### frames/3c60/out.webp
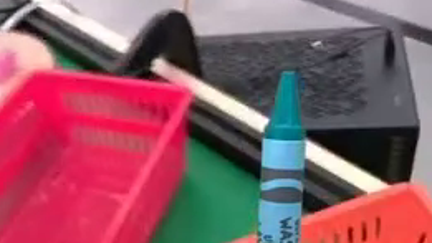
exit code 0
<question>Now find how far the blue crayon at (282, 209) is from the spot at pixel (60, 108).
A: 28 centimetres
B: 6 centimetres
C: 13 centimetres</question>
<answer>A</answer>
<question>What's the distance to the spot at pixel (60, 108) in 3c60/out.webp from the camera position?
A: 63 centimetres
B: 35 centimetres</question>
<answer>B</answer>
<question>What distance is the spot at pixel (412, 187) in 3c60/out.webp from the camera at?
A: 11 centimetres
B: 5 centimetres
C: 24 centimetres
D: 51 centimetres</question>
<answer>C</answer>
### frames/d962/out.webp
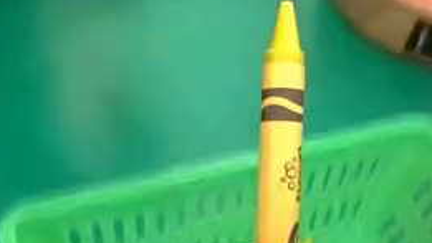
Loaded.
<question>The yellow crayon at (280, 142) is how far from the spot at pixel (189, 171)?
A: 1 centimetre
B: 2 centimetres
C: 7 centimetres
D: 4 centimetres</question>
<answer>C</answer>
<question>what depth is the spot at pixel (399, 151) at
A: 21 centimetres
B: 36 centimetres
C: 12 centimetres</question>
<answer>A</answer>
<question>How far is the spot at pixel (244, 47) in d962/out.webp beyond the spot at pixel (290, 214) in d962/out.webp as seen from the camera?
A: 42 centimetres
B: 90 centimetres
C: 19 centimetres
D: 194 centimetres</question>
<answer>C</answer>
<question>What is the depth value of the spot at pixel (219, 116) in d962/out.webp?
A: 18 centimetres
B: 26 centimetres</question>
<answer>B</answer>
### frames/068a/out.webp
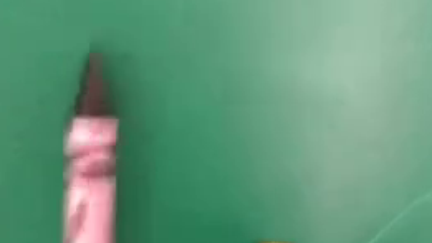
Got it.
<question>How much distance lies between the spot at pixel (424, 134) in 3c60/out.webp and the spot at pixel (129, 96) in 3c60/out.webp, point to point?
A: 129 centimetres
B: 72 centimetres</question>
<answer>A</answer>
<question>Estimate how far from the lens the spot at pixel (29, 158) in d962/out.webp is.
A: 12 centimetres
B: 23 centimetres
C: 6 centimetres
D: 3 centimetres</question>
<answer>B</answer>
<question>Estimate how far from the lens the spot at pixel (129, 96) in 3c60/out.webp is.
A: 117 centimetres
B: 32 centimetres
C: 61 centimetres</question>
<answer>B</answer>
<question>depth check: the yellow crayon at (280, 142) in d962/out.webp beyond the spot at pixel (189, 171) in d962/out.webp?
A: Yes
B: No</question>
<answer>B</answer>
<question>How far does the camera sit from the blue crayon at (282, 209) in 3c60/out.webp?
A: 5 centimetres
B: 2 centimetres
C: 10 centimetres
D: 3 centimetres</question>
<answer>C</answer>
